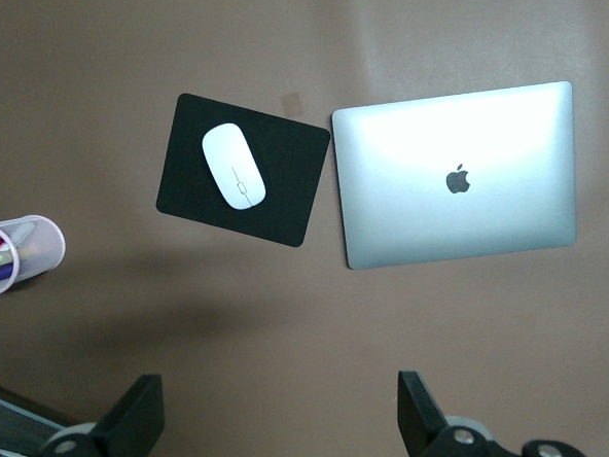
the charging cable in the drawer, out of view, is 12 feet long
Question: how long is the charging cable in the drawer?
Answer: 12 feet

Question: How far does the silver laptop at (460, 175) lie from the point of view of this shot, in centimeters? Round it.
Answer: Close to 51 centimetres.

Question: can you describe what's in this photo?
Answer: it's a top-down view of a brownish surface with a closed silver laptop on the right and a white mouse on a dark mouse pad beside it. a pale cup holding what look like pens or markers lies at the left edge. two dark gripper fingers poke in from the bottom.

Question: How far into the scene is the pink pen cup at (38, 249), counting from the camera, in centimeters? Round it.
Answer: Maybe 52 centimetres.

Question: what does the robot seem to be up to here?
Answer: it seems to be hovering over a desk with its gripper open, maybe about to pick up or tidy something, though the exact task isn't clear.

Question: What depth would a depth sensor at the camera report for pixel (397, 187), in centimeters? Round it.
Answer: The depth is 52 centimetres.

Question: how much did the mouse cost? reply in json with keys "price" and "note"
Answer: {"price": null, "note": "can't tell the price from a photo"}

